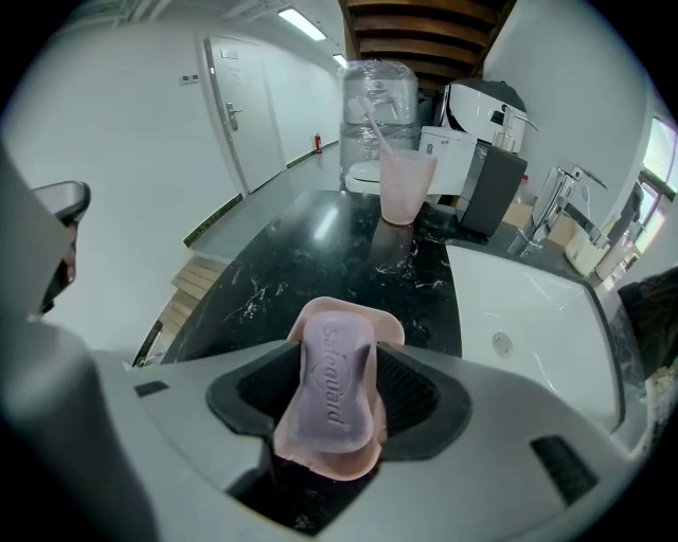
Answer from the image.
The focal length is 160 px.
closer to camera: point (x=310, y=214) or the pink soap dish at (x=386, y=322)?
=> the pink soap dish at (x=386, y=322)
Is it more than 430 centimetres from the camera to point (x=318, y=146)?
=> nope
Locate a black marbled counter with one point.
=> (x=317, y=249)
